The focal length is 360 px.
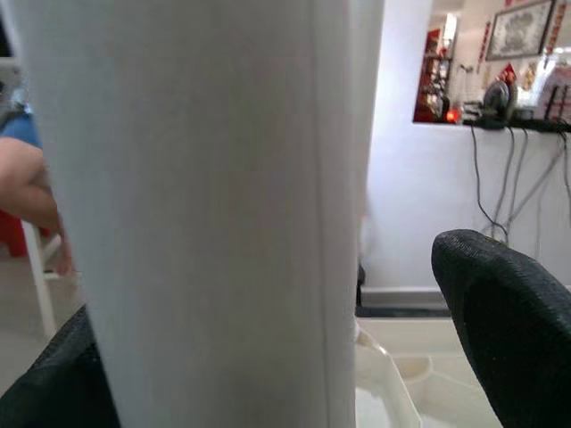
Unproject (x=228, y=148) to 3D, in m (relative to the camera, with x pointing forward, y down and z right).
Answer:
(0.050, -0.008, -0.008)

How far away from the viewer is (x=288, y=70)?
0.165 feet

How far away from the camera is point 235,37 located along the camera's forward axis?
47 mm

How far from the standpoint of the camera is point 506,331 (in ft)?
0.218

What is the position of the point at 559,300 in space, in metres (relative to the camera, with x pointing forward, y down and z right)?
(0.062, 0.016, 0.048)

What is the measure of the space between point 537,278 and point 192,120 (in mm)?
67

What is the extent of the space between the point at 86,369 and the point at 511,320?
0.076 metres

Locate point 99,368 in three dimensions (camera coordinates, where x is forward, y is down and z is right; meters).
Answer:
(0.062, 0.028, -0.032)

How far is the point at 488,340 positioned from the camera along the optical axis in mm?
72

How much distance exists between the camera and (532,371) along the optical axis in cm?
6.1

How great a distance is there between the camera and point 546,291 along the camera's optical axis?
6.3cm

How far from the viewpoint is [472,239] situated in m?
0.087

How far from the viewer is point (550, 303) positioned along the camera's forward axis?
0.061 metres

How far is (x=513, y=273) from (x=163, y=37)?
0.237 feet

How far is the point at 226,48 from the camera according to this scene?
1.85 inches

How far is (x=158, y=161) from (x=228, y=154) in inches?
0.40
